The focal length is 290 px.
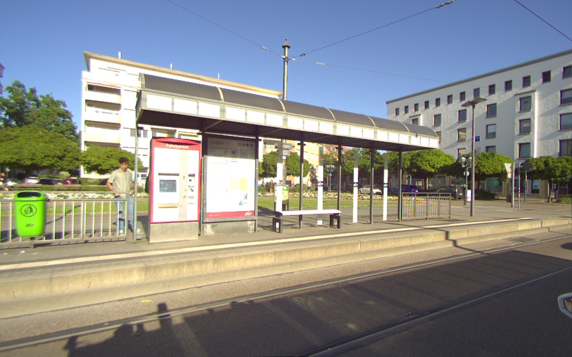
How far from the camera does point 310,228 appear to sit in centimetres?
720

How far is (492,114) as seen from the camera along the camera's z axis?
4327 cm

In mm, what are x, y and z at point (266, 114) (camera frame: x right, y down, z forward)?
(-424, -1250, 5782)

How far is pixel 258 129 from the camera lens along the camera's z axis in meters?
7.11

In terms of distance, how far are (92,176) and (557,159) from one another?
54.3m

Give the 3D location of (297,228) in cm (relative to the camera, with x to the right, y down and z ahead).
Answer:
(23, 114, 727)

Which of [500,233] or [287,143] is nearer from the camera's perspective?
[500,233]

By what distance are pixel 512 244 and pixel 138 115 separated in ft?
30.3

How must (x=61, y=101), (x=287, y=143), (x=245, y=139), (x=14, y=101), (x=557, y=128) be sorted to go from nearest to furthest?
(x=245, y=139)
(x=287, y=143)
(x=557, y=128)
(x=14, y=101)
(x=61, y=101)

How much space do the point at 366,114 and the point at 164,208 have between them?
5253mm

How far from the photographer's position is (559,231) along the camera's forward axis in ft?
32.0

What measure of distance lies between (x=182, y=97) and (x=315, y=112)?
9.23 feet

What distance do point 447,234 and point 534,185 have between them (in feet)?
141

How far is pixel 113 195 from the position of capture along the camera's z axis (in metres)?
6.49

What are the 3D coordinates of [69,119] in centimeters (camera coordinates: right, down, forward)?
(-5238, -1423, 7038)

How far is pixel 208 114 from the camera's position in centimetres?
509

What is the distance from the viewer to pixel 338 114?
22.4 feet

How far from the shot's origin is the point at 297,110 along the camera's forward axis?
6255 millimetres

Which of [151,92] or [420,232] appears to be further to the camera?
[420,232]

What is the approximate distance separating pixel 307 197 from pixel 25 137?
83.8ft

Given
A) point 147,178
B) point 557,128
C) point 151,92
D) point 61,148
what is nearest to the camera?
point 151,92

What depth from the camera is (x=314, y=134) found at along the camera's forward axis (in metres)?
7.54

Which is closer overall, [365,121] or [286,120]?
[286,120]
